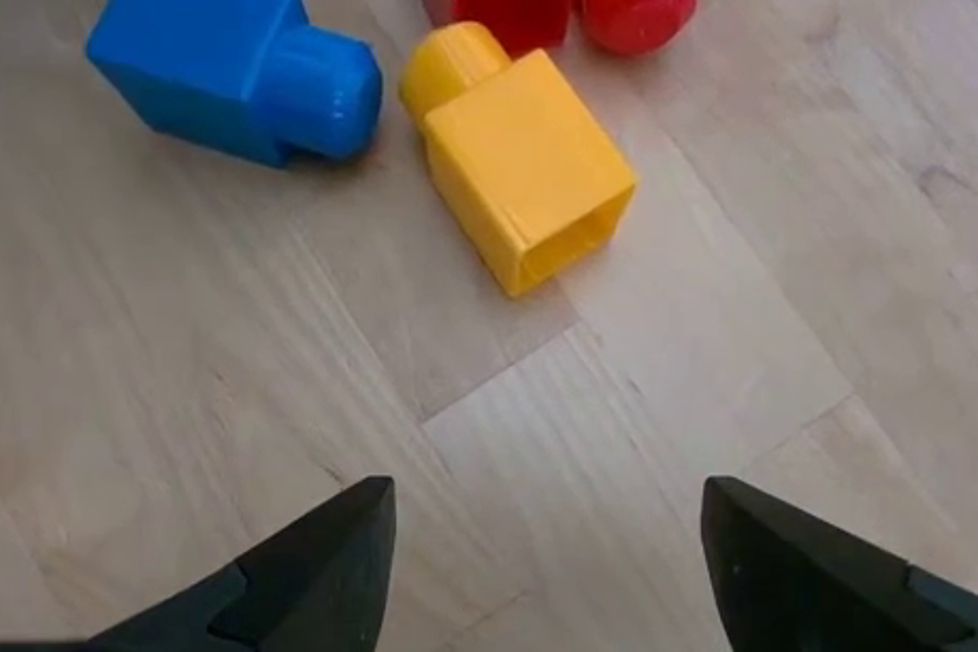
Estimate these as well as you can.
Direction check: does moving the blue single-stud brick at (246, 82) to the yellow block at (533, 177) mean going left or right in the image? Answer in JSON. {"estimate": "right"}
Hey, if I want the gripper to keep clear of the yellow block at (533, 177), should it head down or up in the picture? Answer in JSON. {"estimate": "down"}
